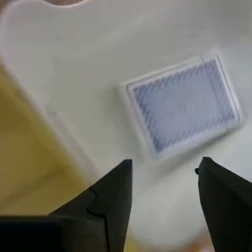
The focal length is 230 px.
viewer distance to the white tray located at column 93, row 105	17.7 cm
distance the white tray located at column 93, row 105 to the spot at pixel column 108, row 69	3.1 cm
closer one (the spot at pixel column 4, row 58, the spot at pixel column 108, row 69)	the spot at pixel column 4, row 58
